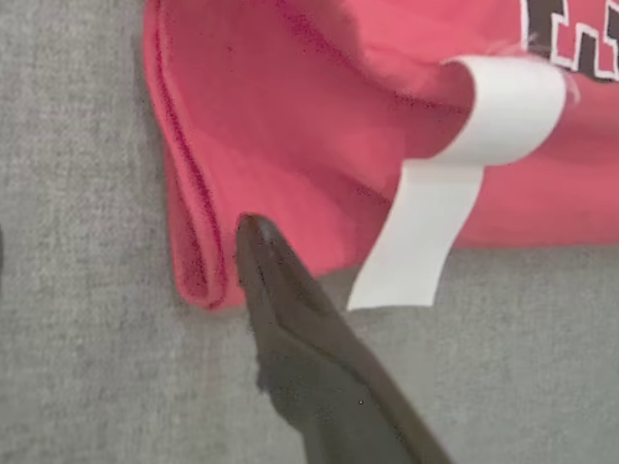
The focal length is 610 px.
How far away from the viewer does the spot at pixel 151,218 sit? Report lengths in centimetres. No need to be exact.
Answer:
Roughly 12cm.
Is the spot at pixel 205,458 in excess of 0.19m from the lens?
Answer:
No.
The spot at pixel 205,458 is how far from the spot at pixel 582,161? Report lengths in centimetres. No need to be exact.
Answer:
Just about 12cm.
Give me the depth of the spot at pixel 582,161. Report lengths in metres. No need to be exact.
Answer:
Around 0.18m.
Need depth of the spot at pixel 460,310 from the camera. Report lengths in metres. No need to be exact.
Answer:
0.19m.
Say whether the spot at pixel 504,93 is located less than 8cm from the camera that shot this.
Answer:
No.
